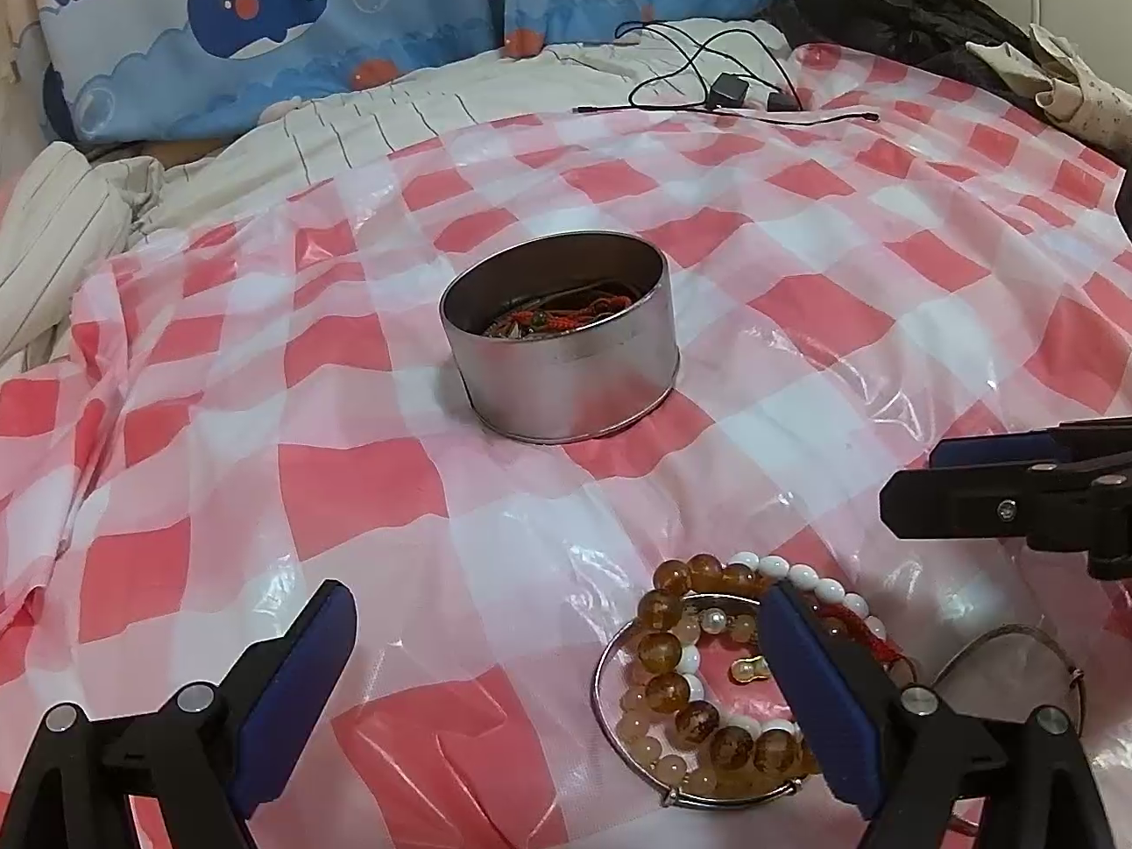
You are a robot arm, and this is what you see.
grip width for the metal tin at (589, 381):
88 mm
